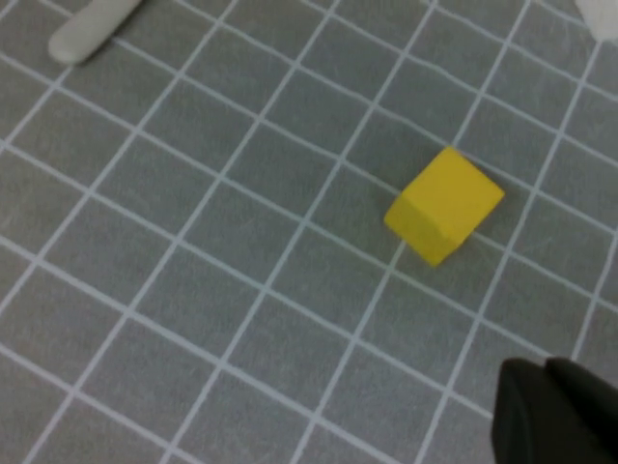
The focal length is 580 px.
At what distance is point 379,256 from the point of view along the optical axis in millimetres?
287

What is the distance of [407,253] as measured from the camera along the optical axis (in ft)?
0.951

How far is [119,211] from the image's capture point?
0.280 metres

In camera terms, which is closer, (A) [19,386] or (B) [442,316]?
(A) [19,386]

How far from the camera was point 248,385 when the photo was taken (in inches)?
10.22

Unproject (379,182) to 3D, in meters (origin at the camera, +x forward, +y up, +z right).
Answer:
(0.301, 0.034, 0.039)

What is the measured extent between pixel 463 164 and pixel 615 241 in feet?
0.339

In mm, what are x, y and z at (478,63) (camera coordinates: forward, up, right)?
(336, 106, 100)

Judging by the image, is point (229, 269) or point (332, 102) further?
point (332, 102)

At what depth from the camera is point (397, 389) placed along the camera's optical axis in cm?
26.7

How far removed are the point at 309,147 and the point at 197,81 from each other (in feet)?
0.228

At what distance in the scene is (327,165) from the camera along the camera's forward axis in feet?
0.988

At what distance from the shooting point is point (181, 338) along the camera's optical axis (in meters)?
0.263

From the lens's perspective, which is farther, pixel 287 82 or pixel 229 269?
pixel 287 82

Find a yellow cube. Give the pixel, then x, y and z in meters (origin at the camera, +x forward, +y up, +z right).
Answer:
[444, 205], at (0.261, 0.019, 0.063)

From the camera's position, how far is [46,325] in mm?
258

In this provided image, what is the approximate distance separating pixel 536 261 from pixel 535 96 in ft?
0.330

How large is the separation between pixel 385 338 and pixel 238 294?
73 mm
